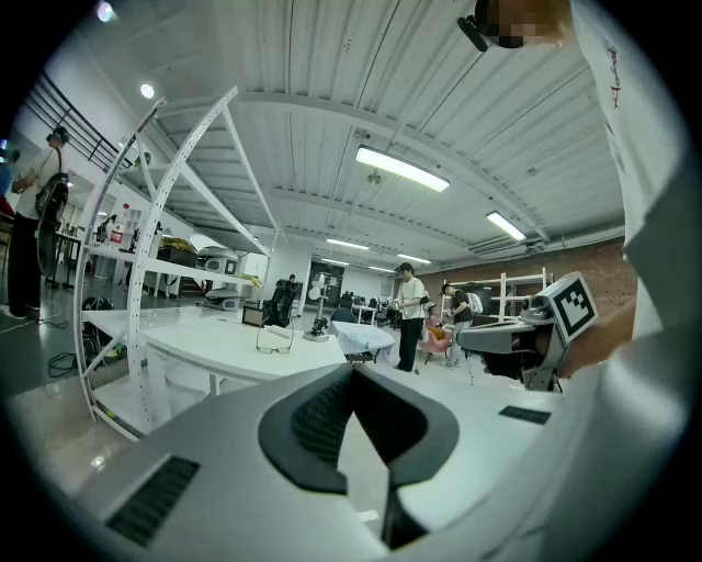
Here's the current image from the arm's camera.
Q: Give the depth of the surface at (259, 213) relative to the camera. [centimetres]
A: Looks like 176.1 cm.
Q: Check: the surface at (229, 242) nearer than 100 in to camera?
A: yes
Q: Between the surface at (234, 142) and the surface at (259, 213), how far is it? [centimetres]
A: Straight line: 110.6 cm.
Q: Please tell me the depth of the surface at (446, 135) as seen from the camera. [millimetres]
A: About 1332 mm.
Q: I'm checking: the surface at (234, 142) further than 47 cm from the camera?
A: yes
